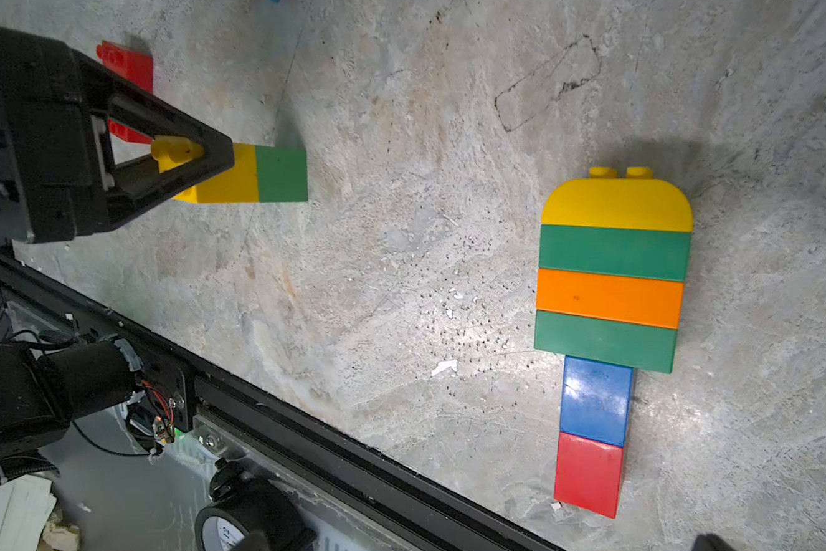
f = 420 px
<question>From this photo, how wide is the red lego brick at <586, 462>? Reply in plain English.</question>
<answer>3.2 cm</answer>
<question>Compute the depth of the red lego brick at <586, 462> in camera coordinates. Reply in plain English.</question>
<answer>About 21.2 cm from the camera.</answer>
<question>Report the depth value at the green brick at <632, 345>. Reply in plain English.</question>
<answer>I'd estimate 18.9 cm.</answer>
